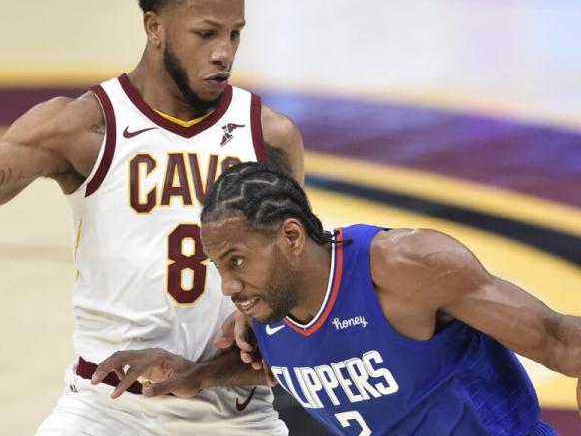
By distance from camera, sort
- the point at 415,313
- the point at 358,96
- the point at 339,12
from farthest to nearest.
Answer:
the point at 339,12
the point at 358,96
the point at 415,313

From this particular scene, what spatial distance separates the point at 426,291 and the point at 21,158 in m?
1.89

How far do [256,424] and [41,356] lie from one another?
6.60 metres

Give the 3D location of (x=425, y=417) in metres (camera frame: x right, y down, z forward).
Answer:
(0.41, 0.60, 9.34)

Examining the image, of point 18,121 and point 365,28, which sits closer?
point 18,121

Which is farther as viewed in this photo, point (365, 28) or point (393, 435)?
point (365, 28)

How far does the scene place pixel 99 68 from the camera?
2681 cm

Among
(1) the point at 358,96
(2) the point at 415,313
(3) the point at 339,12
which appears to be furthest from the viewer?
(3) the point at 339,12

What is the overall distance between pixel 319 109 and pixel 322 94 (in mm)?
842

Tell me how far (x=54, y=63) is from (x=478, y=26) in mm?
4674

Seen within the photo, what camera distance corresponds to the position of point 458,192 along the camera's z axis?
2183cm

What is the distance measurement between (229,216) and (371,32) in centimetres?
2076

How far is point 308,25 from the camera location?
98.1 ft

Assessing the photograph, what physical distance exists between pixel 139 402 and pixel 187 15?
1305 mm

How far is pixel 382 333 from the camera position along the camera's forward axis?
9125 millimetres

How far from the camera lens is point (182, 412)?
10359mm

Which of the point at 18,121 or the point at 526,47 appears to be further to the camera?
the point at 526,47

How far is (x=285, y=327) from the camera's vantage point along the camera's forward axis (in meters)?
9.50

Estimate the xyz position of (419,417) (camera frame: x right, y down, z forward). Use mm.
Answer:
(390, 604, 9336)

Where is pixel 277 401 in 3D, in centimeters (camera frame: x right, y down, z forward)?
(-7, 96, 1613)

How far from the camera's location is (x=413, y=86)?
26.7m

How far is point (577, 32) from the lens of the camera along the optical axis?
2923 centimetres

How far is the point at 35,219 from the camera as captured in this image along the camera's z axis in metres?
21.3
